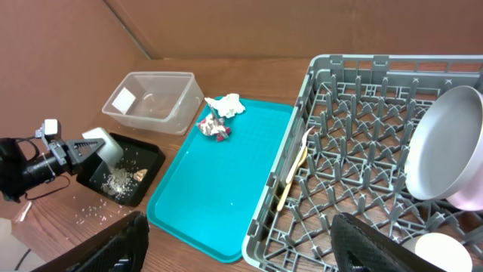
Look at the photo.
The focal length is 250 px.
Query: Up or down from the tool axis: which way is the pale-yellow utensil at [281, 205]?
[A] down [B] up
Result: A
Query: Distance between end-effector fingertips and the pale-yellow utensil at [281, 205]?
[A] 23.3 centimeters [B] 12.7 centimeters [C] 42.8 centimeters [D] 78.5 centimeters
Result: C
